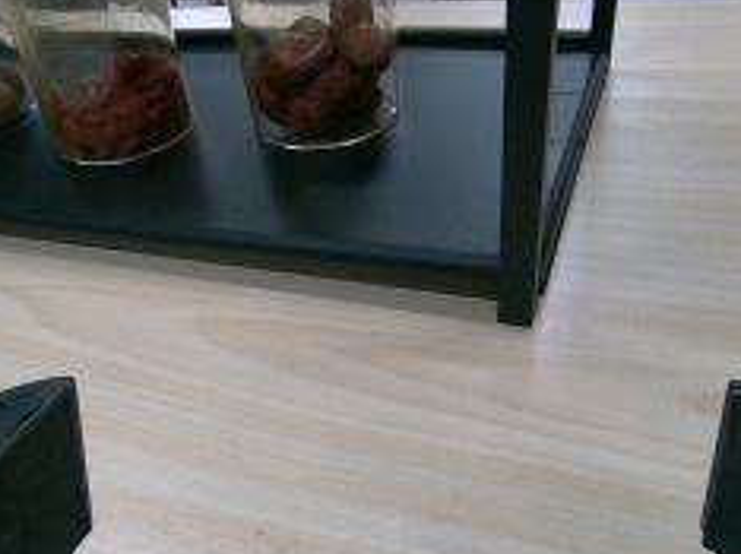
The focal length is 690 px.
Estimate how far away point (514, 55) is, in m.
0.15
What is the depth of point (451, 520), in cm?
15.7
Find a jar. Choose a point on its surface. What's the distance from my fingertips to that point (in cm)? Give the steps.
Where the fingertips would meet: pixel (386, 398), depth: about 11.2 cm
Jar: pixel (315, 30), depth: about 25.3 cm
Forward = object depth - fingertip depth = 25.3 - 11.2 = 14.1 cm
Right of the fingertips: about -1.5 cm
Down from the fingertips: about -12.8 cm
Distance = sqrt(forward^2 + right^2 + down^2) = sqrt(14.1^2 + (-1.5)^2 + (-12.8)^2) = 19.1 cm
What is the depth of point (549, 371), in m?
0.19
